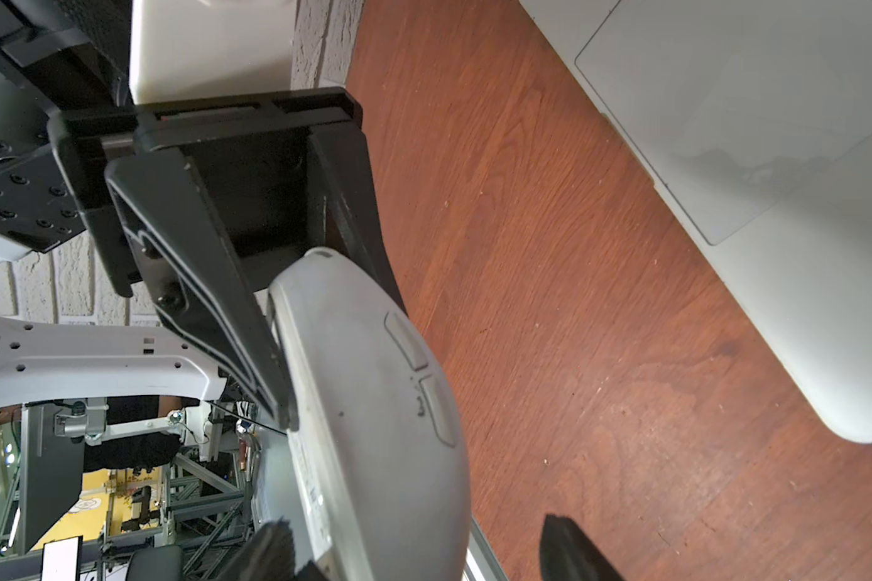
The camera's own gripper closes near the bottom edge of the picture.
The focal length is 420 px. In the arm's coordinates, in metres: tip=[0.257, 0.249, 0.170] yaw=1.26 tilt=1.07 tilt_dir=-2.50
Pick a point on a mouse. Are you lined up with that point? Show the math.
Mouse: at (371, 423)
Where the gripper would land if lowered vertically: (422, 546)
Gap right in the image: about -0.002 m
Gap up in the image: about 0.027 m
Image right, in the arm's axes = (cos(yaw), sin(yaw)) = (cos(1.26), sin(1.26)) = (0.306, 0.952)
Image up, in the arm's axes = (-sin(yaw), cos(yaw)) = (-0.952, 0.306)
Move = gap right * image right + gap up * image up = -0.002 * (0.306, 0.952) + 0.027 * (-0.952, 0.306) = (-0.026, 0.006) m
New position = tip + move = (0.257, 0.249) + (-0.026, 0.006) = (0.231, 0.255) m
Length of the move = sqrt((-0.026)^2 + 0.006^2) = 0.027 m
Lined up (within 0.02 m)? 0.027 >= 0.02, so no
